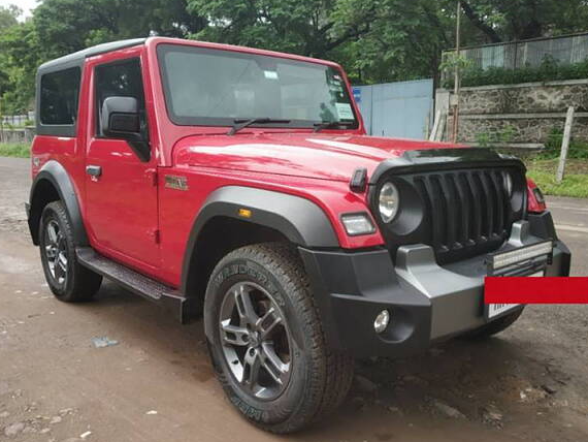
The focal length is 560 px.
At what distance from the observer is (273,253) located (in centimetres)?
249

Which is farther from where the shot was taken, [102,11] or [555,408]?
[102,11]

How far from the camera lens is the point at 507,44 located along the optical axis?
16.9 metres

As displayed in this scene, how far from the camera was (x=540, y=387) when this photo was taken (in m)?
3.04

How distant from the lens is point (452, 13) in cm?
1908

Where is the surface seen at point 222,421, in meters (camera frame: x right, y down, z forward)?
(-0.35, 0.98, 2.70)

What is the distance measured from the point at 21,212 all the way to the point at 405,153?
8.38m

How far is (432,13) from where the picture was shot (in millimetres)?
19525

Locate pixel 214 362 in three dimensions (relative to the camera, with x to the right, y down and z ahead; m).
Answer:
(-0.41, 0.73, 2.86)

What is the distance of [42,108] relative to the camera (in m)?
4.74

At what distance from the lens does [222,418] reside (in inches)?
107

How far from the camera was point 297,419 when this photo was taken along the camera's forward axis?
2439mm

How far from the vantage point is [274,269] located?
241 centimetres

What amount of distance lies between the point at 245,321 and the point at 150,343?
128cm

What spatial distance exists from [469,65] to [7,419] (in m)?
16.8

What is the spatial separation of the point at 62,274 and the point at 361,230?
10.3 ft

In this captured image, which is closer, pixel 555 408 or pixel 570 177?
pixel 555 408

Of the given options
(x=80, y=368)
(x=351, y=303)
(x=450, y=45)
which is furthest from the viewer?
(x=450, y=45)

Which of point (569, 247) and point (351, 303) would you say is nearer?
point (351, 303)

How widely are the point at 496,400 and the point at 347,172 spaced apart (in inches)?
59.2

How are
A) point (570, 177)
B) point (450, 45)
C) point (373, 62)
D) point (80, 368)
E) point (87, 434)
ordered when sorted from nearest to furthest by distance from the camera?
point (87, 434) → point (80, 368) → point (570, 177) → point (373, 62) → point (450, 45)

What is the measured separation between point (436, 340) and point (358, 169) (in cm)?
77

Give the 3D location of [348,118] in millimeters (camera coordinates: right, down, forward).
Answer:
(396, -751, 4071)
